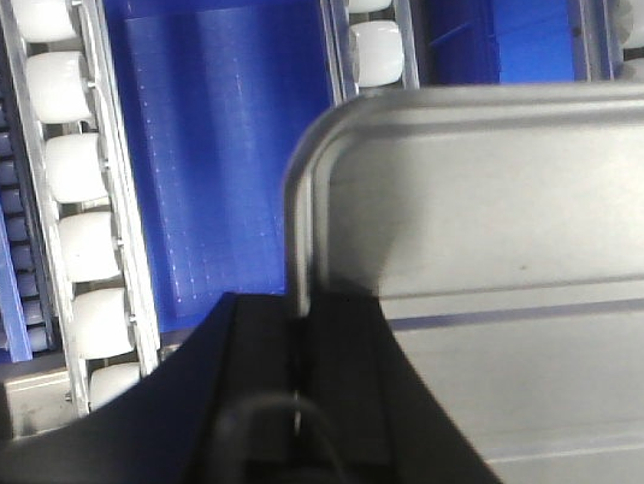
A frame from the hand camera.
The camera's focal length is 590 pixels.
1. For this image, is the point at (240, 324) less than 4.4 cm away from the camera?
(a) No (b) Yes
a
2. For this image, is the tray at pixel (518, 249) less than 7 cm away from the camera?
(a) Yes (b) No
b
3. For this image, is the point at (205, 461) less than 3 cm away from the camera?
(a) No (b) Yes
a
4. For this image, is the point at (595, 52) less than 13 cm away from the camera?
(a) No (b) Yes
a
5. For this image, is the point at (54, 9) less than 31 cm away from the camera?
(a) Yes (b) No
a
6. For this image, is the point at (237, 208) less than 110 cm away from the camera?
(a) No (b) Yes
b
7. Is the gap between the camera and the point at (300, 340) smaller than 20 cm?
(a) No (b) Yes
b
